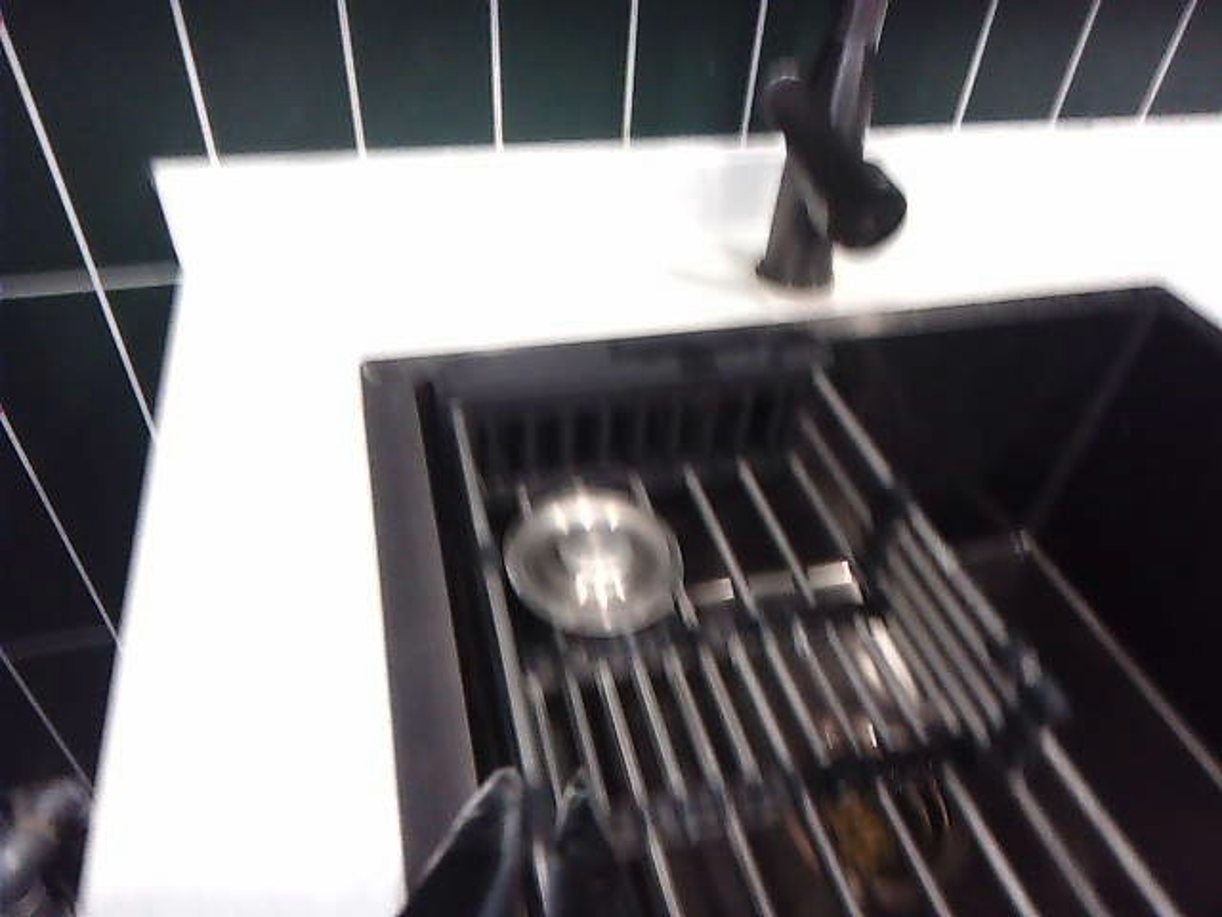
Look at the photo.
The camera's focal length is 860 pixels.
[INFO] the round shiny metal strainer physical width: 9 centimeters
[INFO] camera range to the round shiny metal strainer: 41 centimeters
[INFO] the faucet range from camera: 41 centimeters
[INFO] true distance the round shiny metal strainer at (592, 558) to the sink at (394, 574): 11 centimeters
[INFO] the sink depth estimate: 33 centimeters
